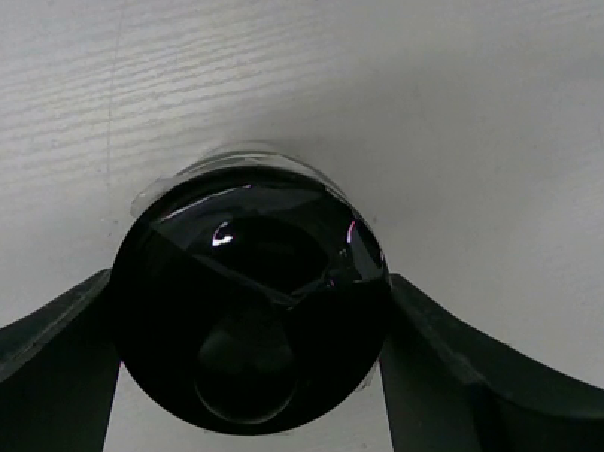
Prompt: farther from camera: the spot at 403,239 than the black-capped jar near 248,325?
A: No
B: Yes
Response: B

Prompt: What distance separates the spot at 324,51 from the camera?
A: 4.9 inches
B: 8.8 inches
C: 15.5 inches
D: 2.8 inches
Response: B

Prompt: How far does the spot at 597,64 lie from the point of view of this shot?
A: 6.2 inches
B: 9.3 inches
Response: B

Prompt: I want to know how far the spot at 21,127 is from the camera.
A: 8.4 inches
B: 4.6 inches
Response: A

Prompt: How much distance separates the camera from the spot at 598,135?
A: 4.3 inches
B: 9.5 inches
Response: B

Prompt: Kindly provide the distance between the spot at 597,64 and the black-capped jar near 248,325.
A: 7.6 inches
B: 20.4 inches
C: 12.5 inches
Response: A

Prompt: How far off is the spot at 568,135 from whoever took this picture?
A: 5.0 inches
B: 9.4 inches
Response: B

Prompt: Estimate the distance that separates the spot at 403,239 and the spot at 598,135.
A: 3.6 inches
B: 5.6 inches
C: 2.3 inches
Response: A

